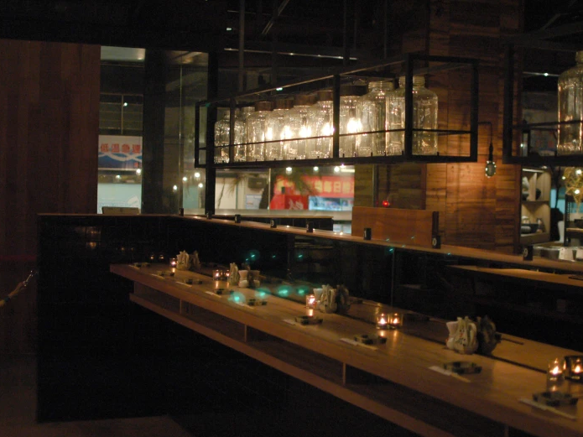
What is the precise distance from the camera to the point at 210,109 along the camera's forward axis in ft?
19.6

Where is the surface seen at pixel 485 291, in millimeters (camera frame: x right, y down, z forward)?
(810, 305, 3151)

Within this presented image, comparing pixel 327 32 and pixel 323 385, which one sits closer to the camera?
pixel 323 385

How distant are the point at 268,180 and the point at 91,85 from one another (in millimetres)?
3335

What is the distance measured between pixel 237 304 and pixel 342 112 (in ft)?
3.88

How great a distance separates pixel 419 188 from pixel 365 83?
497 centimetres

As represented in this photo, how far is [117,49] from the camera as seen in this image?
829cm

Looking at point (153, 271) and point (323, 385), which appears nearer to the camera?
point (323, 385)

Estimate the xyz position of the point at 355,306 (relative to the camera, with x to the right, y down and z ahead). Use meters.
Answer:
(0.34, 0.47, 3.98)

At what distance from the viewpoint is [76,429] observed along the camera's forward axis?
574cm

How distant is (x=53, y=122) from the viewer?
7.95 meters

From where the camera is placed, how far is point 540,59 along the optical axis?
1004cm

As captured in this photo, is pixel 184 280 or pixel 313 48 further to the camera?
pixel 313 48

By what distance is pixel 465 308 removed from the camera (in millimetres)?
3297

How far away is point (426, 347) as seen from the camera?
9.81 ft

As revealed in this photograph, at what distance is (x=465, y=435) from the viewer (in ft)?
8.21

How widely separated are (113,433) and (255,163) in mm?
2437

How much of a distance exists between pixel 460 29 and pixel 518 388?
7210mm

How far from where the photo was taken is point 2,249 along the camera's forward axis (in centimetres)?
774

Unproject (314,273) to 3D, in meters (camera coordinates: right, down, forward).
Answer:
(0.14, 0.34, 4.57)

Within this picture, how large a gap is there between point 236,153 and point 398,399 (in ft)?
8.41

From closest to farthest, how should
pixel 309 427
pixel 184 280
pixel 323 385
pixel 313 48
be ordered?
pixel 323 385
pixel 309 427
pixel 184 280
pixel 313 48

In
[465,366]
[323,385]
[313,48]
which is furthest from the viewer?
[313,48]
